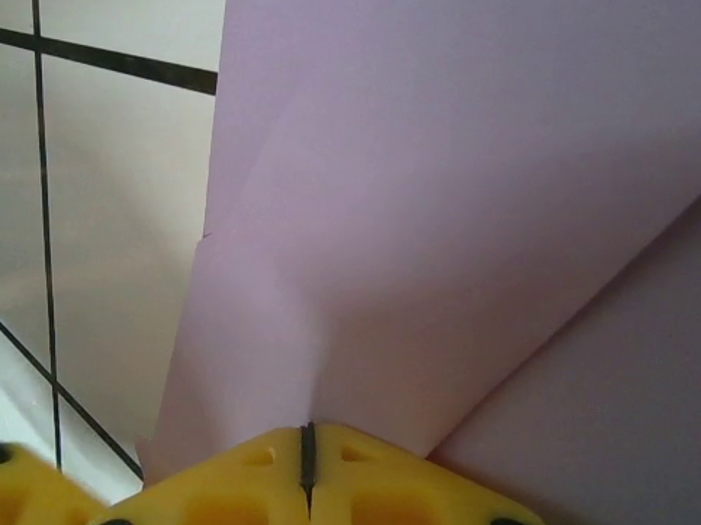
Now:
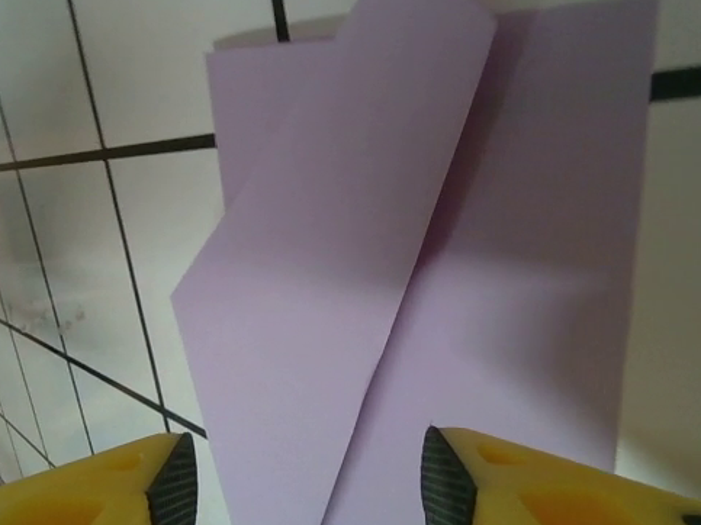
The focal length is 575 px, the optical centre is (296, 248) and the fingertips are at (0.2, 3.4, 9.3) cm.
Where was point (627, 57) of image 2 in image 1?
out of view
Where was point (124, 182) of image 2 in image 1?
[56, 89]
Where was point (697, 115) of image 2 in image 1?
out of view
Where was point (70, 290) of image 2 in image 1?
out of view
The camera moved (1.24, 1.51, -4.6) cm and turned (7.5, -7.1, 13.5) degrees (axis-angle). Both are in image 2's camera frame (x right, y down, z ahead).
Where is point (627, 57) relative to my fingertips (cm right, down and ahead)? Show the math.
Match in image 1: out of view, so can't triangulate
Estimated depth ≈ 7.7 cm
Right of the camera = (x − centre x) × depth / focal length = (627 − 296) × 7.7 / 575 = 4.4 cm
Down from the camera = (y − centre y) × depth / focal length = (57 − 248) × 7.7 / 575 = -2.6 cm
From the fingertips = (right, down, depth) − fingertips = (4.4, -2.6, 7.7) − (0.2, 3.4, 9.3) = (4.2, -6.0, -1.6) cm
Between the fingers? no
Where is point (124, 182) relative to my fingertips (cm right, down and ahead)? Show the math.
Match in image 1: (56, 89)
Lens distortion: small
With the camera's turn undone = (56, 89) rotated by (-7.5, 7.1, -13.5) degrees = (120, 220)
Parallax in y = 220 − 182 = 38 px
Pixels from centre = 220 − 248 = -28 px
Depth = (focal length × move down − pixels from centre × move ahead) / parallax = (575 × 1.51 − (-28) × (-4.6)) / 38 = (868.25 − 128.8) / 38 = 739.45 / 38 = 19.5 cm
Right of the camera = (x − centre x) × depth / focal length = (124 − 296) × 19.5 / 575 = -5.8 cm
Down from the camera = (y − centre y) × depth / focal length = (182 − 248) × 19.5 / 575 = -2.2 cm
From the fingertips = (right, down, depth) − fingertips = (-5.8, -2.2, 19.5) − (0.2, 3.4, 9.3) = (-6.0, -5.6, 10.2) cm
Between the fingers? no
